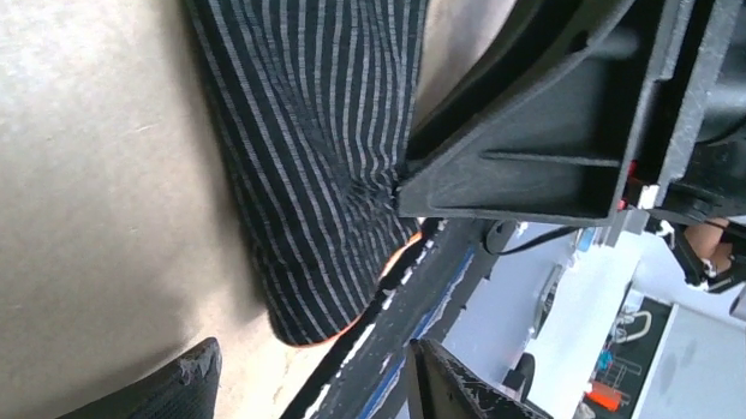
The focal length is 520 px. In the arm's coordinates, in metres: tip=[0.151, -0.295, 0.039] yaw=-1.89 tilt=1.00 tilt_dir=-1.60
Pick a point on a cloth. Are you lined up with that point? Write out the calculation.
Cloth: at (306, 33)
Where the gripper would land if it went straight down: (231, 305)
Gap right in the image ≈ 0.018 m
Gap up in the image ≈ 0.081 m
Image right, in the arm's axes = (cos(yaw), sin(yaw)) = (cos(-1.89), sin(-1.89)) = (-0.314, -0.949)
Image up, in the arm's axes = (-sin(yaw), cos(yaw)) = (0.949, -0.314)
Move = gap right * image right + gap up * image up = 0.018 * (-0.314, -0.949) + 0.081 * (0.949, -0.314) = (0.071, -0.043) m
Goal = tip + move = (0.151, -0.295) + (0.071, -0.043) = (0.222, -0.338) m
Length of the move = sqrt(0.071^2 + (-0.043)^2) = 0.083 m
Lined up (within 0.02 m)? 0.083 >= 0.02, so no
